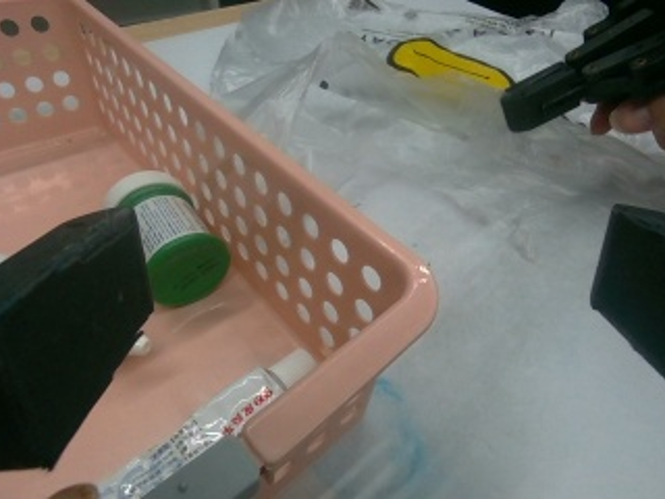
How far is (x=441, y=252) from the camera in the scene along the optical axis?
9.80 inches

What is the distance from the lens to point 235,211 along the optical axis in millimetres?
198

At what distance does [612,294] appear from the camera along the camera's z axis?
7.9 cm

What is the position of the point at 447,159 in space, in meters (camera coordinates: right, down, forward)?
(0.080, -0.063, 0.311)

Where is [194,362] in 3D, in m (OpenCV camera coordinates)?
(-0.058, 0.048, 0.193)

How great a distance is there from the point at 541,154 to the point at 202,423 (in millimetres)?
287

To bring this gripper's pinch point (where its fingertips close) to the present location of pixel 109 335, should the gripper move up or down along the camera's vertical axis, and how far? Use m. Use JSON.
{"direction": "down", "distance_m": 0.018}

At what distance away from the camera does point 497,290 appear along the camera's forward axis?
0.760 feet

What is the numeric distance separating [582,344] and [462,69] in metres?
0.28

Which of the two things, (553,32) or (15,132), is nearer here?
(15,132)

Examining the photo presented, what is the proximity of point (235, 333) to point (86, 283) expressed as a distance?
0.14m

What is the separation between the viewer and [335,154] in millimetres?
306

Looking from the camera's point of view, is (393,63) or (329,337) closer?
(329,337)

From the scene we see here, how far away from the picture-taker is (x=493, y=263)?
0.24 m

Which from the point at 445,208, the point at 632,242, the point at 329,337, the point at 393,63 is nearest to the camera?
the point at 632,242

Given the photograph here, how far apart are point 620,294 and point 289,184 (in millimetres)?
107

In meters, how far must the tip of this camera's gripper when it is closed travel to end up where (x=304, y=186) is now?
0.05

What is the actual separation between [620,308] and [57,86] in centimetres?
32.1

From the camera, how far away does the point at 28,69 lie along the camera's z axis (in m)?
0.27

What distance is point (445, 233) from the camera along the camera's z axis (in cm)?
26.0

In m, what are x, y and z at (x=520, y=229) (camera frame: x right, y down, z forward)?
(0.112, -0.012, 0.265)

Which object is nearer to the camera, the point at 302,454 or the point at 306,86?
the point at 302,454

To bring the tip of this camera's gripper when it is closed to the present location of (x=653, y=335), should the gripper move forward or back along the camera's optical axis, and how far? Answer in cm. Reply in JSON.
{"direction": "back", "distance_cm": 3.6}

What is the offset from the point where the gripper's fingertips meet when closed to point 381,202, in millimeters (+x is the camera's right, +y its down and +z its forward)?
(21, -24, 168)

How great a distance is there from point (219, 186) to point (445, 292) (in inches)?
4.81

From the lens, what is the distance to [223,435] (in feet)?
0.51

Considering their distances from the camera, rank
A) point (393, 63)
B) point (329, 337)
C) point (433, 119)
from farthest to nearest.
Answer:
point (393, 63) > point (433, 119) > point (329, 337)
